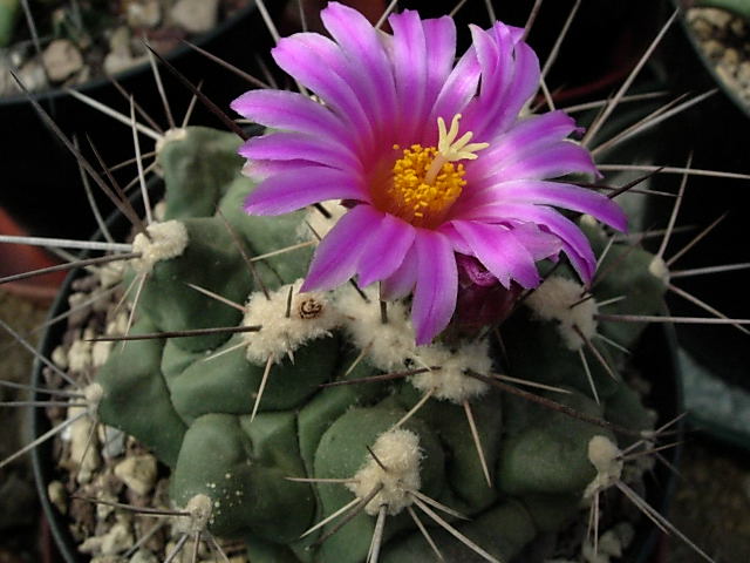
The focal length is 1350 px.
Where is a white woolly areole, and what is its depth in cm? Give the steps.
Pixel: (285, 327)
Opposite edges: (244, 338), (331, 305)
Span in pixels = √((331 - 244)² + (338 - 305)²) = 93 px
Real span ≈ 1.5 cm
Distance = focal length · real span / span in pixels = 1350 · 1.5 / 93 = 21.8 cm
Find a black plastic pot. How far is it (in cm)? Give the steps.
Pixel: (646, 360)
Opposite edges: (36, 435), (679, 431)
Span in pixels = √((679 - 36)² + (435 - 431)²) = 643 px
Real span ≈ 13.4 cm
Distance = focal length · real span / span in pixels = 1350 · 13.4 / 643 = 28.1 cm
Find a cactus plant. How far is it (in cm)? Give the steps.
Pixel: (328, 424)
Opposite edges: (131, 330), (624, 447)
Span in pixels = √((624 - 131)² + (447 - 330)²) = 507 px
Real span ≈ 8.6 cm
Distance = focal length · real span / span in pixels = 1350 · 8.6 / 507 = 22.9 cm
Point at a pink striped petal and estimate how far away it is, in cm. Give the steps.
Pixel: (551, 198)
Opposite edges: (462, 201), (621, 209)
Span in pixels = √((621 - 462)² + (209 - 201)²) = 159 px
Real span ≈ 2.3 cm
Distance = focal length · real span / span in pixels = 1350 · 2.3 / 159 = 19.5 cm
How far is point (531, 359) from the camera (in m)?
0.238
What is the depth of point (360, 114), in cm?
20.4
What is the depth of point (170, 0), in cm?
35.4
